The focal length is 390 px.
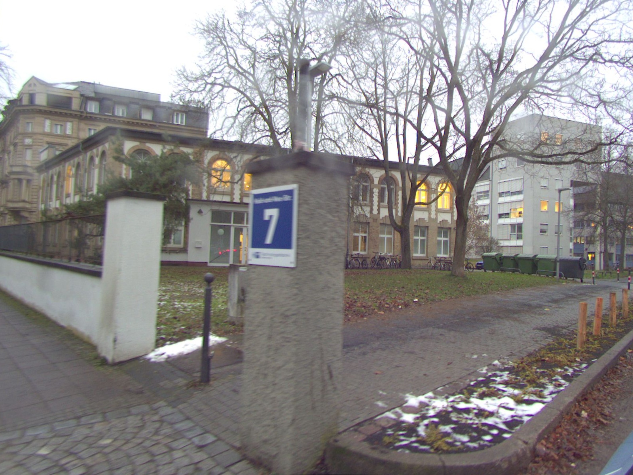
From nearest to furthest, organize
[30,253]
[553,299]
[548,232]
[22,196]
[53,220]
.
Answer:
[53,220]
[30,253]
[553,299]
[22,196]
[548,232]

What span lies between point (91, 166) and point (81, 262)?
24536 millimetres

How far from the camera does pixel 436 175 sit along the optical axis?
30.2m

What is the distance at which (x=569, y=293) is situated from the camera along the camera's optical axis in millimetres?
12286

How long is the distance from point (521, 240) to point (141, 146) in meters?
49.0

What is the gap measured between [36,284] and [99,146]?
20.8 m

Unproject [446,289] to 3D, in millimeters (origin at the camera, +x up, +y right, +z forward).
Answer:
(-1543, 4013, 11950)

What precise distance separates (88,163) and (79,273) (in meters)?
25.2

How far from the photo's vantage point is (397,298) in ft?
31.3

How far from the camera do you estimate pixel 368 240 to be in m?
28.8

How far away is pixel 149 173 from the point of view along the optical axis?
61.6 feet

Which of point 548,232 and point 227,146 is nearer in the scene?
point 227,146

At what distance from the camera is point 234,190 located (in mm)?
25880

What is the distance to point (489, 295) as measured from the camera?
1129cm

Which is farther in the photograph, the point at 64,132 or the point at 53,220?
the point at 64,132

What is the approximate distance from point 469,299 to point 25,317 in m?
9.63

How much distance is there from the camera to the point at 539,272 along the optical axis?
24017 millimetres

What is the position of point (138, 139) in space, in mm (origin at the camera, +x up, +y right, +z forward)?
(5742, -10735, 24291)

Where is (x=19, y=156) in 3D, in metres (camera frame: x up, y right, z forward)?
(8.94, -34.12, 46.71)

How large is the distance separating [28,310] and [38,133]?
48097 millimetres

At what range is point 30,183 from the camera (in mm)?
46120

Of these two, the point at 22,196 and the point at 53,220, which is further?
the point at 22,196

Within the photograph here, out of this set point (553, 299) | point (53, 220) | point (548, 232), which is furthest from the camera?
point (548, 232)
